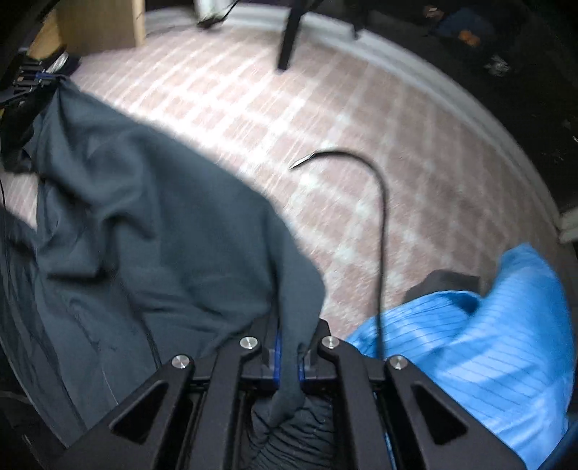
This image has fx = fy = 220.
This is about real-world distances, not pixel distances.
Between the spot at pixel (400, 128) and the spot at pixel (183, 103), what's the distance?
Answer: 23.0 centimeters.
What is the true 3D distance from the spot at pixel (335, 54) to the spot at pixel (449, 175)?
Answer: 20.9 centimeters.
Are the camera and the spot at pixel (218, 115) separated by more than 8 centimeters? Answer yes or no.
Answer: Yes.
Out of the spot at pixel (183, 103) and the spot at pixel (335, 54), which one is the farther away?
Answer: The spot at pixel (335, 54).
